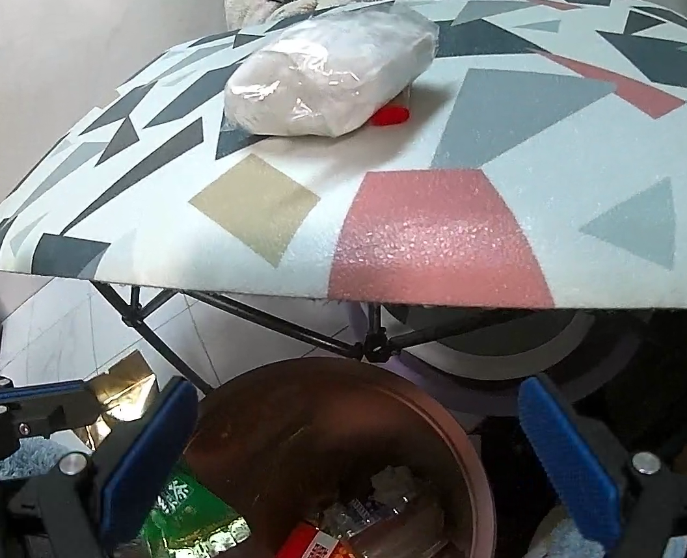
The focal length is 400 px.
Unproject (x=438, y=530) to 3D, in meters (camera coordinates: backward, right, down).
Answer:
(-0.374, 0.102, 0.282)

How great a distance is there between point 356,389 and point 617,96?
0.285 metres

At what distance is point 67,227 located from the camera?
0.256 meters

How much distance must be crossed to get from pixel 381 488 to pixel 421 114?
0.380 meters

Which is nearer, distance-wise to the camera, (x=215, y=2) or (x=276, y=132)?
(x=276, y=132)

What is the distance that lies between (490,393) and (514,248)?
323 millimetres

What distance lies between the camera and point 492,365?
0.405 metres

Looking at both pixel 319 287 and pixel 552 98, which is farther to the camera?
pixel 552 98

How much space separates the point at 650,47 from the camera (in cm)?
23.7

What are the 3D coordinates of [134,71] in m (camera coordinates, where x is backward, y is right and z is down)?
(-0.991, -0.650, -0.632)

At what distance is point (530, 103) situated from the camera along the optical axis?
20.0 cm

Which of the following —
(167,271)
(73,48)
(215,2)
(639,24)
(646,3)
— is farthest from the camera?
(215,2)

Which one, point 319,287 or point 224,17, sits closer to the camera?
point 319,287

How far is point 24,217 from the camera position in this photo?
1.039 ft

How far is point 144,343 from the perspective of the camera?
857mm

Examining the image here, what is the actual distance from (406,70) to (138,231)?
17.8 cm

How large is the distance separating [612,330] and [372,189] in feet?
1.275

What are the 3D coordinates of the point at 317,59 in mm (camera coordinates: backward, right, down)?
(-169, -13, -103)

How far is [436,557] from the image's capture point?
368 mm

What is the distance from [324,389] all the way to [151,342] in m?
0.379

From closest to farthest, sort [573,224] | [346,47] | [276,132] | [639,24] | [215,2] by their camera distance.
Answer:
[573,224] < [346,47] < [276,132] < [639,24] < [215,2]

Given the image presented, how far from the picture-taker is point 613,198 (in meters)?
0.137

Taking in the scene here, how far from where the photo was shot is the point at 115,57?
932mm
